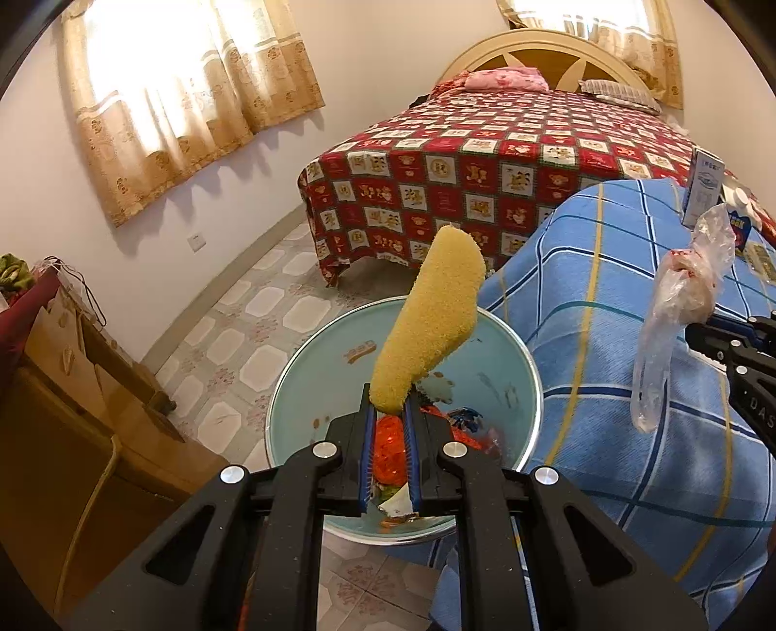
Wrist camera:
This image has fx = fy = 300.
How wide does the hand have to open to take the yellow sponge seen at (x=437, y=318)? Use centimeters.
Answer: Around 3 centimeters.
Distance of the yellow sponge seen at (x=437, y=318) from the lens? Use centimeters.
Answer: Around 11 centimeters.
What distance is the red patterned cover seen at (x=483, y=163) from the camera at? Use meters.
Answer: Around 0.63 meters.
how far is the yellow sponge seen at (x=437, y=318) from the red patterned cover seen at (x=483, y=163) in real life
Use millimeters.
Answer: Around 678 millimeters.
